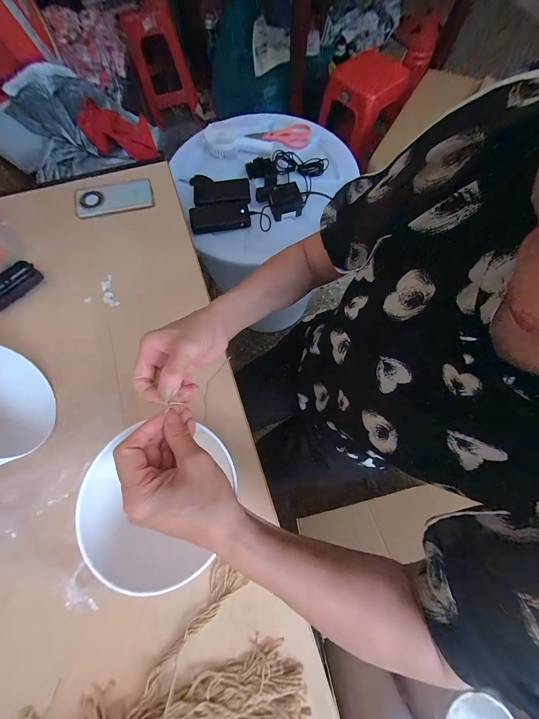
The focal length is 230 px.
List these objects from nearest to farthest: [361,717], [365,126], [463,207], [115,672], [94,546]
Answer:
[463,207] < [94,546] < [115,672] < [361,717] < [365,126]

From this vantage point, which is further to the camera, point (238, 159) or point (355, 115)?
point (355, 115)

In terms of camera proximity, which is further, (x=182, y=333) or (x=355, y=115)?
(x=355, y=115)

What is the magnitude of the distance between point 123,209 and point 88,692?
799 mm

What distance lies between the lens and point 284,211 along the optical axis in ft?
2.06

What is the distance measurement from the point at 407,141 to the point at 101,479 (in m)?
1.72

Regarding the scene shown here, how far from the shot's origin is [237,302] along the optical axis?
299 millimetres

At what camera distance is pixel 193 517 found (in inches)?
7.24

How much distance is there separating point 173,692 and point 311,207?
0.94 meters

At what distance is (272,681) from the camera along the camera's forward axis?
296 millimetres

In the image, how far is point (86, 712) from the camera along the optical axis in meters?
0.29

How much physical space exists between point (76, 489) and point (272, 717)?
0.39 meters

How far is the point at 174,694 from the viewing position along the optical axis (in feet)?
0.96

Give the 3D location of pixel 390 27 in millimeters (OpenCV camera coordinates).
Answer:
(748, -2049, 1430)

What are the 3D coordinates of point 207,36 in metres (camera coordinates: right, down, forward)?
(-0.332, -1.722, 1.237)

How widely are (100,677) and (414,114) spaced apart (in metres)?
1.96

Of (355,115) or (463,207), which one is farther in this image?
(355,115)

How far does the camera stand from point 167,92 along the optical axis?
156.1 centimetres

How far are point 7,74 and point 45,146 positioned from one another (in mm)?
201

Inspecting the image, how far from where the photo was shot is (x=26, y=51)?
668mm

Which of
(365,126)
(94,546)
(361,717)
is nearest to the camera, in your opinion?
(94,546)

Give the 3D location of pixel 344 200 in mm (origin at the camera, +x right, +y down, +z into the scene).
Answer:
(102, -215, 313)

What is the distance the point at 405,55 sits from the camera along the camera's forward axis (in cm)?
150.9
